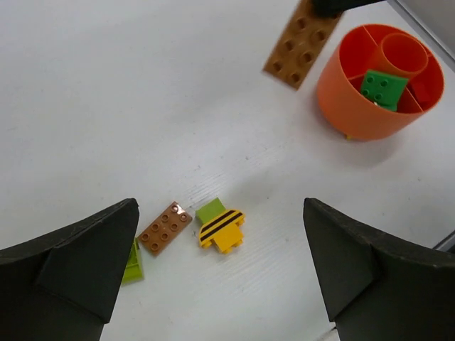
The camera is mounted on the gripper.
Input: Sweeping a ruler's edge top-to-bottom across the picture, which object does it meet first, the green lego at (384, 87) or the lime brick at (211, 210)?
Output: the green lego
Input: Which direction should the green lego at (384, 87) be nudged, right or left, to bring it sideways toward the lime brick at (211, 210) in the picture?
Output: left
Input: Which of the lime brick at (211, 210) or the green lego at (384, 87) sits with a smaller gap to the image's lower border?
Output: the lime brick
Input: In a mirror-image copy of the picture, is the lime brick at (211, 210) farther right than the green lego at (384, 87)?
Output: yes
